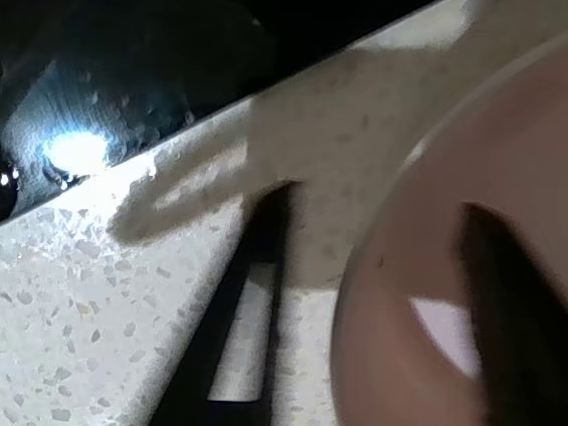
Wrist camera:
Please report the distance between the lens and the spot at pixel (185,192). About 175 mm
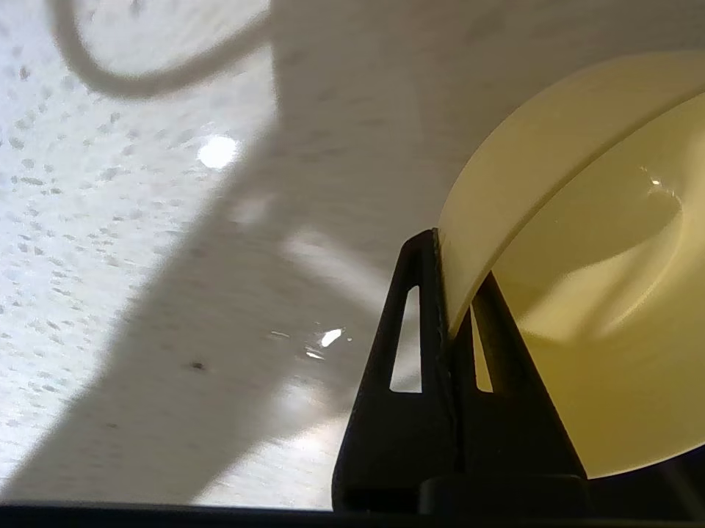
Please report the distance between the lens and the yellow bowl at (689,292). About 153 mm
